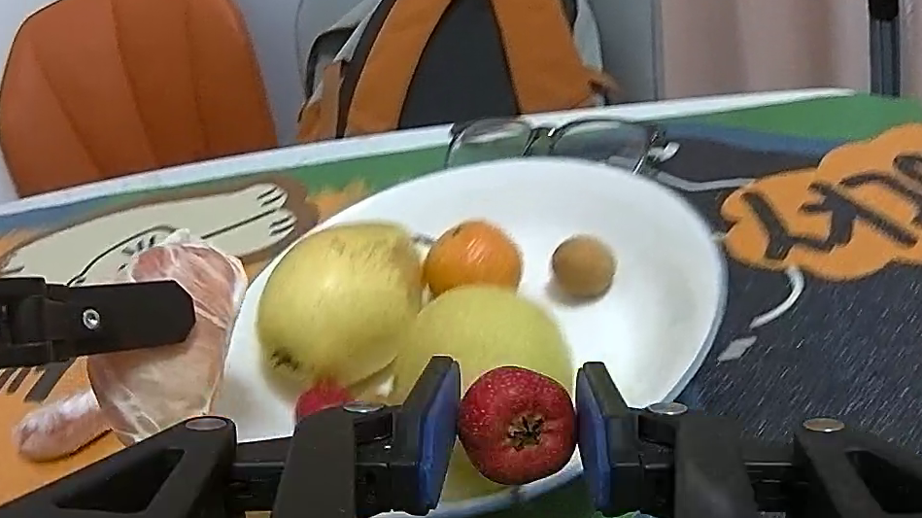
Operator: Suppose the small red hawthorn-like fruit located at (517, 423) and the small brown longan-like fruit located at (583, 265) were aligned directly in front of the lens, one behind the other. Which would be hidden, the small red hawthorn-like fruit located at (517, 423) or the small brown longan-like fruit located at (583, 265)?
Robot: the small brown longan-like fruit
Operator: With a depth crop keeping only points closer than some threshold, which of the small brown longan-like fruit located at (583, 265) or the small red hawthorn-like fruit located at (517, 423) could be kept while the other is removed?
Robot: the small red hawthorn-like fruit
